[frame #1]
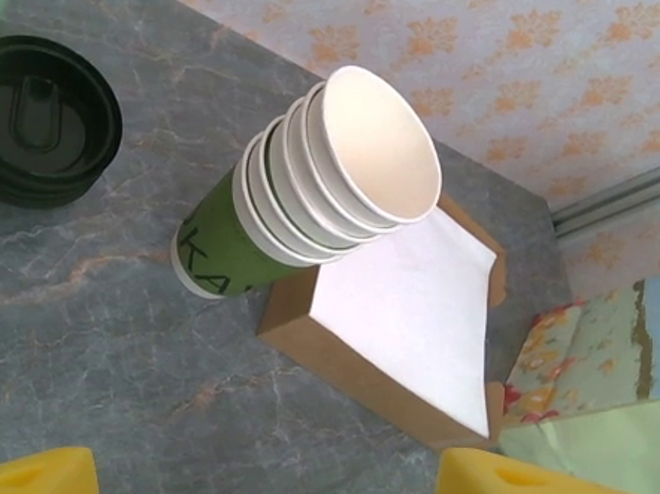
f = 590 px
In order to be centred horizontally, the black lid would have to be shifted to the right.
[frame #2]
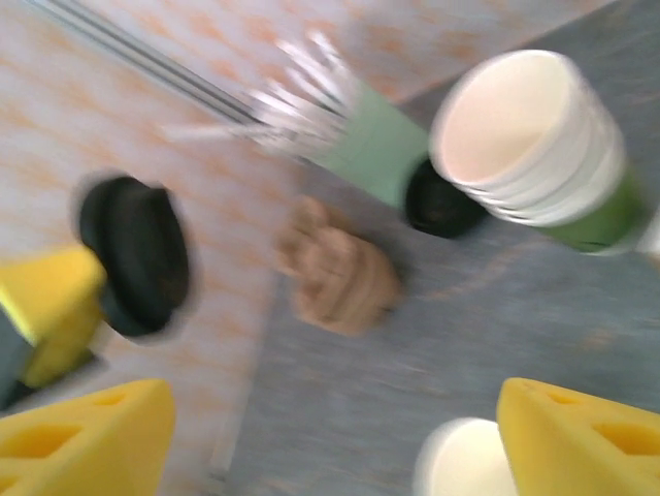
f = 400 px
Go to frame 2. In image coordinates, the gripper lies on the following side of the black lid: left.
